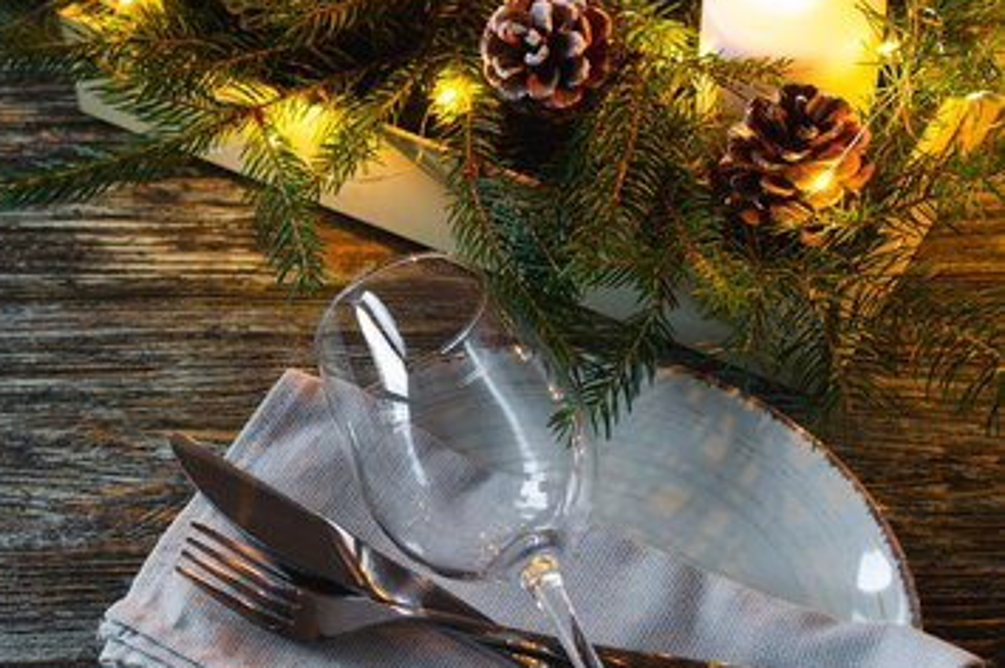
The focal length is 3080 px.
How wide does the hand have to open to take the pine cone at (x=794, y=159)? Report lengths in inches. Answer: My estimate is 2.0 inches.
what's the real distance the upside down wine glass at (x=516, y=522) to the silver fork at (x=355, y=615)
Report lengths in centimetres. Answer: It's about 5.8 centimetres.
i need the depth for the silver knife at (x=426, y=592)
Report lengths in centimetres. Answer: About 94.7 centimetres from the camera.
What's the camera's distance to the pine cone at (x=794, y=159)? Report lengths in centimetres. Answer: Its depth is about 99.3 centimetres.
